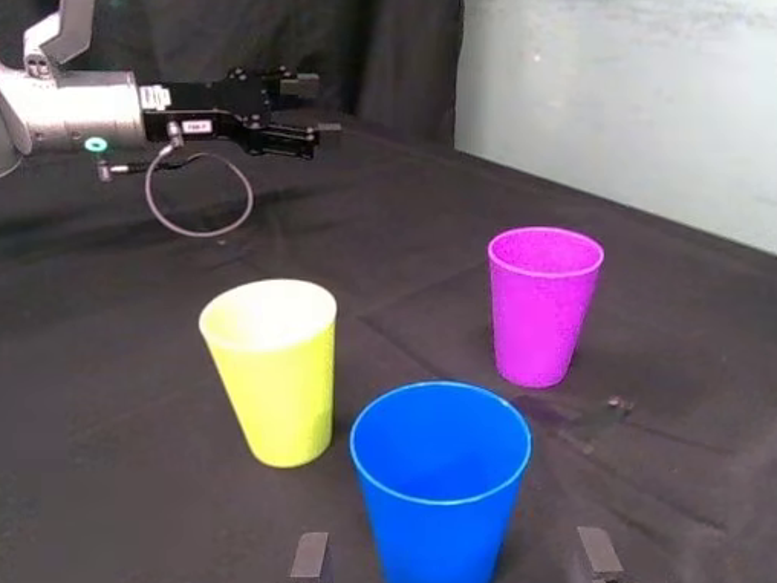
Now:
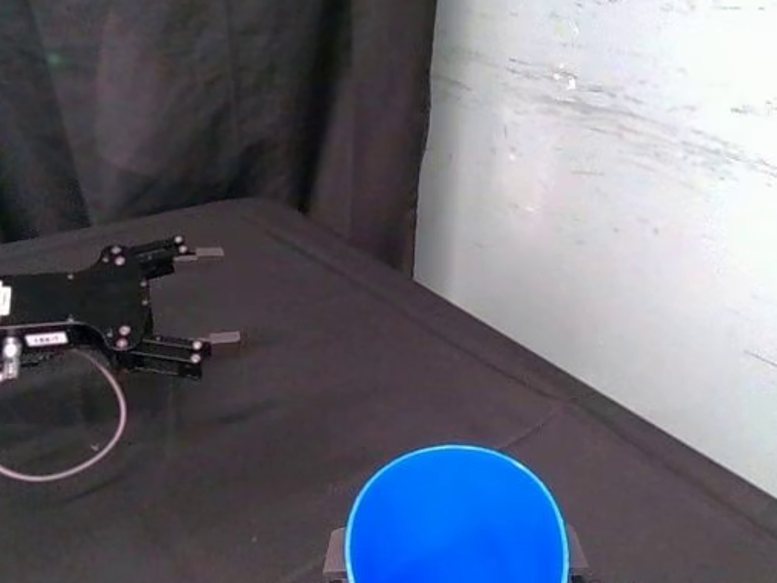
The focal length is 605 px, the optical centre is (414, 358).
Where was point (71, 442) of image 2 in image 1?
[200, 241]
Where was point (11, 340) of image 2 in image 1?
[173, 124]
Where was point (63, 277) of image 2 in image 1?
[203, 86]
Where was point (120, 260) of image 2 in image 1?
[243, 77]
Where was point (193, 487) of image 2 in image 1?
[302, 259]
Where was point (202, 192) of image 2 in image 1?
hidden
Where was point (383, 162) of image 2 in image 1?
[422, 70]
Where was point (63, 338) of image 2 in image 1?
[208, 127]
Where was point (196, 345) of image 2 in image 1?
[309, 130]
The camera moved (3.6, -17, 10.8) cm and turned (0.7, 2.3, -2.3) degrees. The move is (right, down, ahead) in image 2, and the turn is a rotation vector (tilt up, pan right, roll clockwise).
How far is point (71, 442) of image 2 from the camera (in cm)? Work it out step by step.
Match in image 1: (200, 241)
Lens distortion: small
Corrected for the turn = (200, 241) rotated by (-0.7, -2.3, 2.3) degrees = (178, 238)
Shift in y = 238 - 442 = -204 px
Pixels from centre = 238 - 358 = -120 px
Depth = (focal length × move down - pixels from centre × move ahead) / shift = (605 × (-17) - (-120) × 10.8) / (-204) = (-10285 - (-1296)) / (-204) = -8989 / (-204) = 44.1 cm
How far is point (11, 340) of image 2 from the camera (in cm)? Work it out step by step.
Match in image 1: (173, 124)
Lens distortion: small
Corrected for the turn = (173, 124) rotated by (-0.7, -2.3, 2.3) degrees = (155, 119)
Shift in y = 119 - 340 = -221 px
Pixels from centre = 119 - 358 = -239 px
Depth = (focal length × move down - pixels from centre × move ahead) / shift = (605 × (-17) - (-239) × 10.8) / (-221) = (-10285 - (-2581.2)) / (-221) = -7703.8 / (-221) = 34.9 cm
